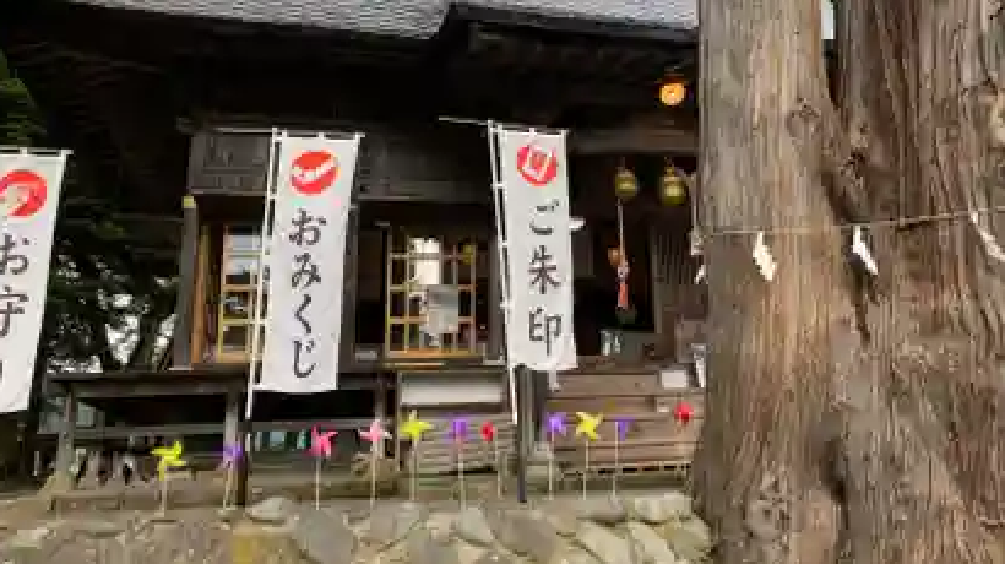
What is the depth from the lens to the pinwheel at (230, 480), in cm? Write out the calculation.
Edges: (235, 440), (224, 511)
True span across the view ≈ 38.6 cm
Span in the image = √((235 - 224)² + (511 - 440)²) = 72 px
Focal length ≈ 880 px
Depth = focal length · true span / span in the image = 880 · 38.6 / 72 = 471.8 cm
